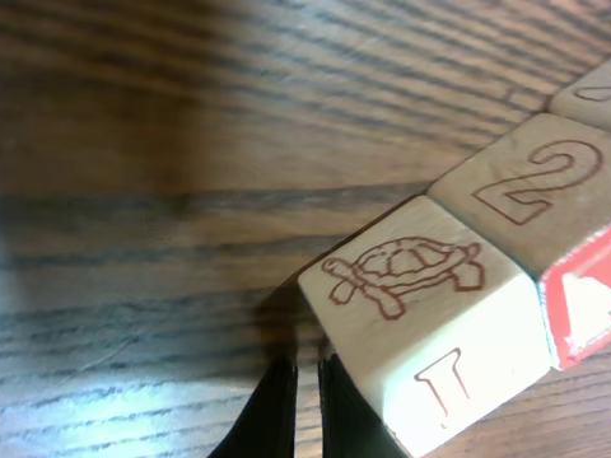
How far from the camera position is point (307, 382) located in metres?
0.101

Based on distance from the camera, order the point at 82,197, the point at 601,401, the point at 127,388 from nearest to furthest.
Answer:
the point at 82,197 < the point at 127,388 < the point at 601,401

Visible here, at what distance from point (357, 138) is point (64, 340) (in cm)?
6.4

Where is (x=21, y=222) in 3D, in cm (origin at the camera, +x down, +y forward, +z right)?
(-0.1, 6.1, -4.3)

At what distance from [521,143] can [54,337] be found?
9.5cm

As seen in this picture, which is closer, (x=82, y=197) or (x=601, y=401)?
(x=82, y=197)

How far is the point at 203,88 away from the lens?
6.1 centimetres

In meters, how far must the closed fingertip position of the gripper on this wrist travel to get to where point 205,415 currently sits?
0.024

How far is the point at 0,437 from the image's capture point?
80 millimetres

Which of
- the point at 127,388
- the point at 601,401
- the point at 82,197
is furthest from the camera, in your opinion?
the point at 601,401

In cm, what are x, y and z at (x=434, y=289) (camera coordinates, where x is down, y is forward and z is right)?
(1.0, 7.0, 2.2)

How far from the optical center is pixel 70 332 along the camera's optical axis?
0.241 feet

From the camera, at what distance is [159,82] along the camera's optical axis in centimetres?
5.8

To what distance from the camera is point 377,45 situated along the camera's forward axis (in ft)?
0.215

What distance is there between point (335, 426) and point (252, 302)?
0.030 meters

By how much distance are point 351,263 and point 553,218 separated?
0.118ft

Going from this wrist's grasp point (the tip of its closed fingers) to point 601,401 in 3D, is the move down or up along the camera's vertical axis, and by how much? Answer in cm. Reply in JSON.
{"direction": "down", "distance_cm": 3.5}

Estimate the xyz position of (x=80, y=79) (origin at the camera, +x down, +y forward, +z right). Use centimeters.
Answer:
(-2.0, 5.5, -3.0)

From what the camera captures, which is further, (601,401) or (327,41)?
(601,401)

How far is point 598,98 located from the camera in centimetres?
7.8

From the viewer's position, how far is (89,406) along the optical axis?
8.3 centimetres

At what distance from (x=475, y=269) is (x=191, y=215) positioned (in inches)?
1.92

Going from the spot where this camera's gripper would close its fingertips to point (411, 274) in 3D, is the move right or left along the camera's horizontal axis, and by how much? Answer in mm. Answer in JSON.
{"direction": "right", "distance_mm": 21}

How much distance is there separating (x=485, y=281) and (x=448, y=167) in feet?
0.084

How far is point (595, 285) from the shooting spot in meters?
0.070

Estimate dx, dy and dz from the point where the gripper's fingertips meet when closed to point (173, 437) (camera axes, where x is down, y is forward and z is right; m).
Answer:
(0.014, 0.000, -0.029)
